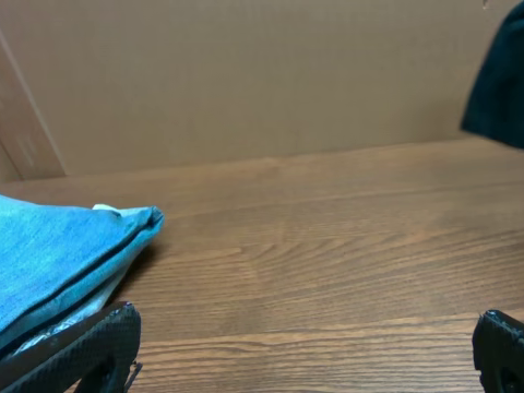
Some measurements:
(1) Is 22 cm more than the distance from the fingertips to the cloth at x=48, y=255?
Solution: no
